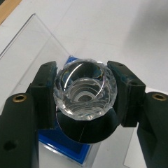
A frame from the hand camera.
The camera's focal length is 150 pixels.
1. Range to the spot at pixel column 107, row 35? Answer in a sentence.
I'd estimate 275 mm.
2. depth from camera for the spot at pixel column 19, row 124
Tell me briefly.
About 59 mm.
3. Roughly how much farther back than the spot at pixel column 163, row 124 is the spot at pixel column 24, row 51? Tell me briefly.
About 127 mm.
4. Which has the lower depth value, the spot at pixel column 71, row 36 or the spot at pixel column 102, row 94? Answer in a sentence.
The spot at pixel column 102, row 94 is closer.
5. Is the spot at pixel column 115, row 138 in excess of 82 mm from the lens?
yes
